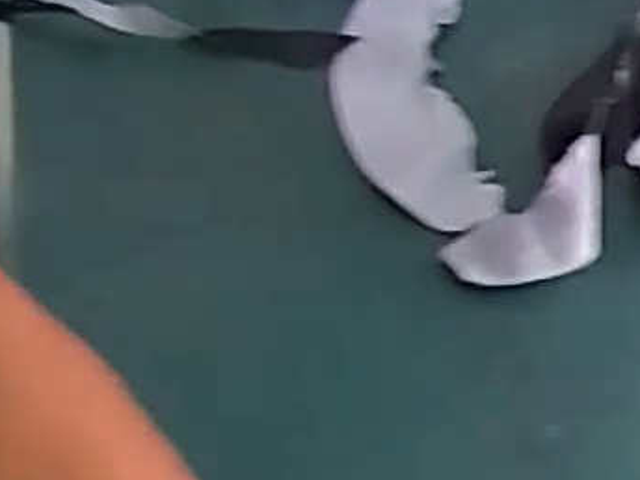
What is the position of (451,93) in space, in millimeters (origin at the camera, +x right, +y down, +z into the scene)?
(50, -55, 466)

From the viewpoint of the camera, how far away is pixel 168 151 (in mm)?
487

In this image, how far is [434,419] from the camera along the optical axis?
0.41 m

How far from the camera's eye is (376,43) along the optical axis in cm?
48.0

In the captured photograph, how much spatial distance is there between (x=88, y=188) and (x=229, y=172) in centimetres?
5.4

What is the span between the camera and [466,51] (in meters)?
0.48

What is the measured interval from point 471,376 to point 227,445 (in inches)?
3.23

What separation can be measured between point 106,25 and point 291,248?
0.397 feet

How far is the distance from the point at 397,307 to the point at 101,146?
13.7cm

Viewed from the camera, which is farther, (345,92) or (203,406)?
(345,92)

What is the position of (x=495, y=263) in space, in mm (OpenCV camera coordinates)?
(60, 8, 418)

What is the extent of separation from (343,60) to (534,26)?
7.7cm

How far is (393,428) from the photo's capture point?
1.343 feet

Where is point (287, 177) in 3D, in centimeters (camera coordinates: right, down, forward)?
(-1.2, -2.4, 46.9)

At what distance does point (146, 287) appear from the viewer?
0.47m

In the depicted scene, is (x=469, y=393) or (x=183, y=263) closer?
(x=469, y=393)

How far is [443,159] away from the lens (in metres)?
0.45

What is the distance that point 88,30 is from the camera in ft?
1.65

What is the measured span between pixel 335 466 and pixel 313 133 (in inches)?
5.10

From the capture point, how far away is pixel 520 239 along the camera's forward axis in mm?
416
